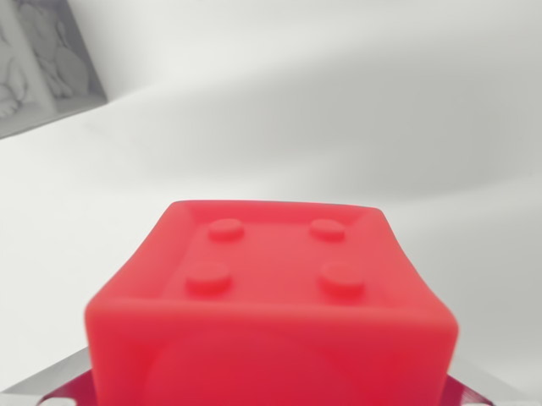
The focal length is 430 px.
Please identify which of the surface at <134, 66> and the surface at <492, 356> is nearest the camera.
the surface at <134, 66>
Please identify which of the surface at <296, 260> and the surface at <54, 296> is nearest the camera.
the surface at <296, 260>
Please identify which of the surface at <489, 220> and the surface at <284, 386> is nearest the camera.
the surface at <284, 386>
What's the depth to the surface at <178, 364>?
7.2 cm
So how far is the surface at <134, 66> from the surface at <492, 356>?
25.7 cm
